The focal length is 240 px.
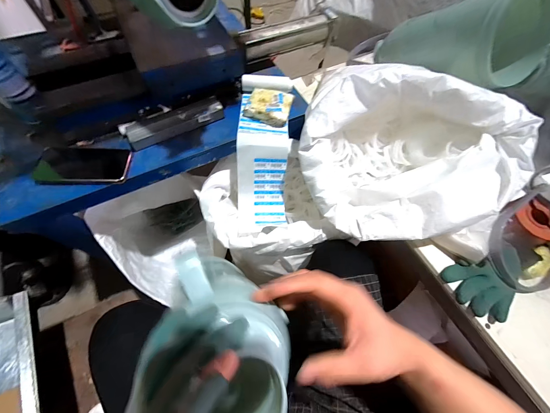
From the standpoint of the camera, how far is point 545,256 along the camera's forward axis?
19.03 inches

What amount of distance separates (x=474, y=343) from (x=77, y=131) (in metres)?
0.911

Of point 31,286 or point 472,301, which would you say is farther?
point 31,286

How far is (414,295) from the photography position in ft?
2.308

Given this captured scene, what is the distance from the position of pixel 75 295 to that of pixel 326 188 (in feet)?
3.787

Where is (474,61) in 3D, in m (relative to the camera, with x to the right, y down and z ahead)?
(0.366, -0.267, 0.436)

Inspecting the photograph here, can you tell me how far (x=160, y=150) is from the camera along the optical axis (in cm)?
49.6

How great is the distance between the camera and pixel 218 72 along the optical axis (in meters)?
0.505

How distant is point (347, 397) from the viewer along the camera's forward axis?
37.9 cm

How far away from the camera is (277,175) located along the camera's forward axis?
55.0 cm

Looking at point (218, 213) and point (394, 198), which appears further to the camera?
point (218, 213)

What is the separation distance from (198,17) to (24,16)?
1.680 metres

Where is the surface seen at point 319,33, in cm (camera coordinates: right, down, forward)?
(11.4, -44.7, 61.4)

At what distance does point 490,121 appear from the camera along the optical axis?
43.6cm

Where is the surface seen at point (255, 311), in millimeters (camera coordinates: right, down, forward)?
(-21, 112, 251)

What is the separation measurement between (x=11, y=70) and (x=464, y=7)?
0.862 metres

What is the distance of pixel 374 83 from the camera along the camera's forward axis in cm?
43.0

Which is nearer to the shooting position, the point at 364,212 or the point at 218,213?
the point at 364,212

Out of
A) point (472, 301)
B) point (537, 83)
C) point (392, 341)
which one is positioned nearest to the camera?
point (392, 341)

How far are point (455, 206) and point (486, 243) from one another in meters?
0.125

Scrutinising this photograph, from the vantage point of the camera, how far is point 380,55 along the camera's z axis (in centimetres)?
64.6

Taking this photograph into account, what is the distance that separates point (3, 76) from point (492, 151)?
90.7 cm

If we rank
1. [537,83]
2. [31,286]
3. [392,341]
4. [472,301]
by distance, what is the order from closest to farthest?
1. [392,341]
2. [472,301]
3. [537,83]
4. [31,286]
